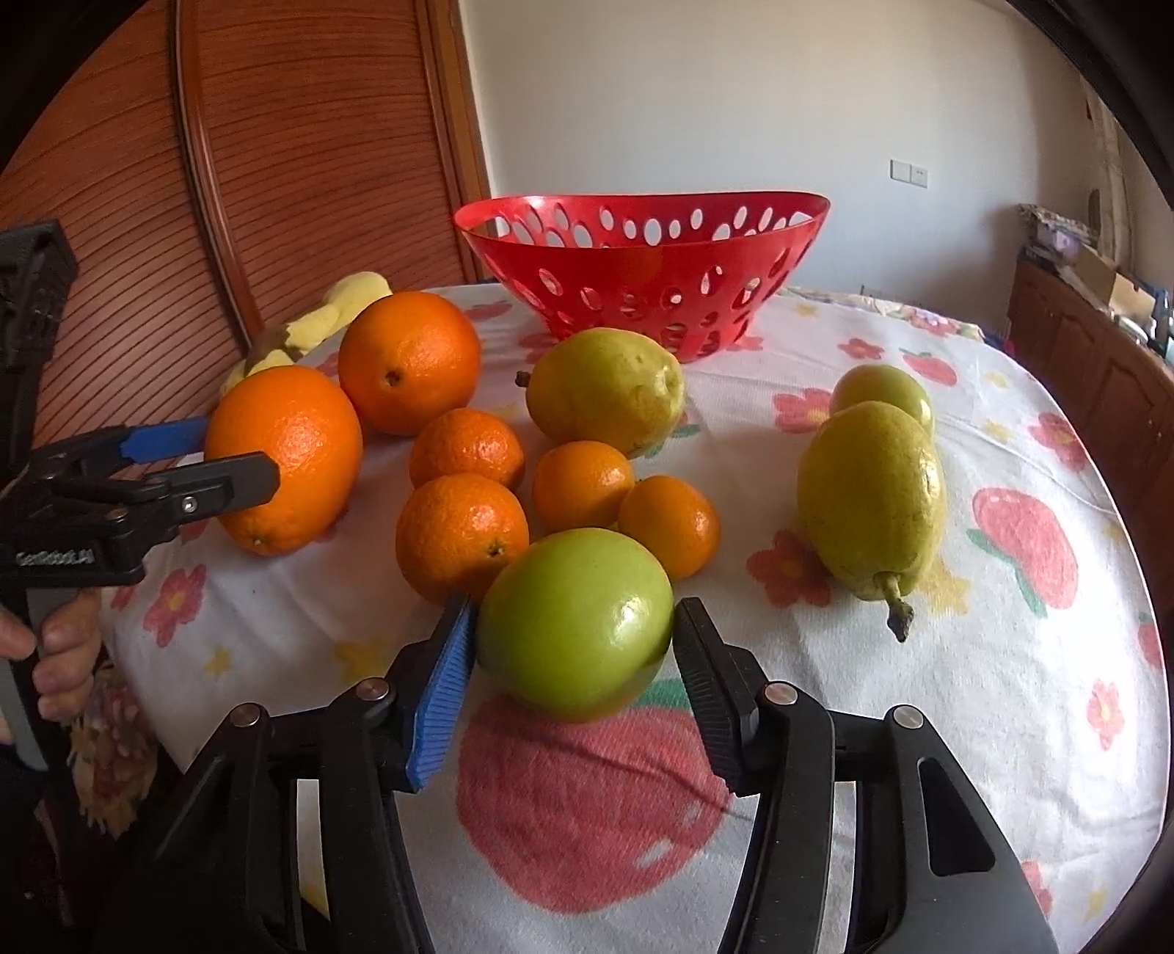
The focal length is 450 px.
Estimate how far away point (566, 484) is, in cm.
15.8
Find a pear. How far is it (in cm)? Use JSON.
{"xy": [870, 492], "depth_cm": 11.4}
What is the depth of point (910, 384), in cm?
15.4
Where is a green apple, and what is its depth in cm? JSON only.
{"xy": [577, 621], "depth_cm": 9.3}
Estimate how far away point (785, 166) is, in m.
1.37
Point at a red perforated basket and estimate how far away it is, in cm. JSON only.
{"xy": [682, 269], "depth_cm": 18.1}
